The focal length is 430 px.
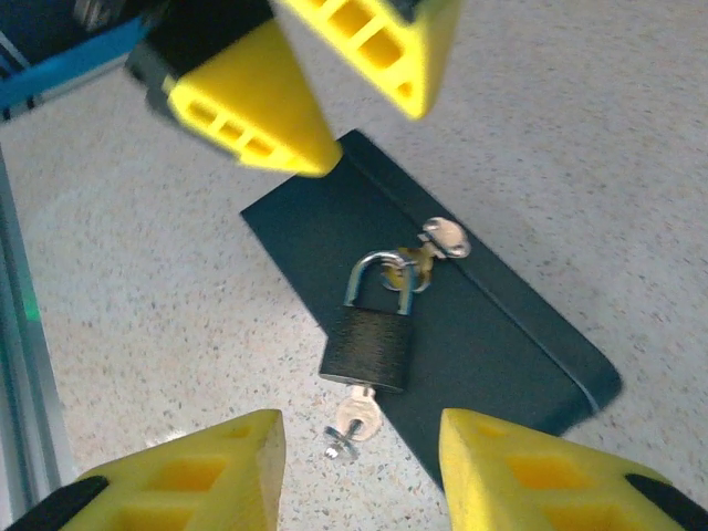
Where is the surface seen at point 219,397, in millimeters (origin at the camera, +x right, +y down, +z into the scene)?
(-94, 89, 300)

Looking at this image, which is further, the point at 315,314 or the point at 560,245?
the point at 560,245

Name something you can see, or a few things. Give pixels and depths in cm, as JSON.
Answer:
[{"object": "key", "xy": [354, 420], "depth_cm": 15.8}, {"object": "dark box", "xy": [498, 332], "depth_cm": 16.6}, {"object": "bench", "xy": [553, 133], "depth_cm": 36.6}, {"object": "padlock", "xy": [372, 346], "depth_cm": 16.2}]

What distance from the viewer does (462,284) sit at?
0.578 feet

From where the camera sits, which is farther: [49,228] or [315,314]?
[49,228]

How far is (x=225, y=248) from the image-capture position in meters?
0.357

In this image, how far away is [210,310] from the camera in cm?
33.2

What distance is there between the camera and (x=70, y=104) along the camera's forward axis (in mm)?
477

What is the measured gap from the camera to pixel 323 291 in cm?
18.6

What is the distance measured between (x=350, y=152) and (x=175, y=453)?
0.559 ft

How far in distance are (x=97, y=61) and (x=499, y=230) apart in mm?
541

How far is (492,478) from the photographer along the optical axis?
0.206ft

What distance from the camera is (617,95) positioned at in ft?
1.230

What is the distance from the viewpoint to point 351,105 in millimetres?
414

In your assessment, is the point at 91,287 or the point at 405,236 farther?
the point at 91,287

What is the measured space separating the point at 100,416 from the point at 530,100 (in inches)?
17.04

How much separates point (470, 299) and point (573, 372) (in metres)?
0.045

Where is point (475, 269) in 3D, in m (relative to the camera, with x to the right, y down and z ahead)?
(0.049, 0.000, 0.177)
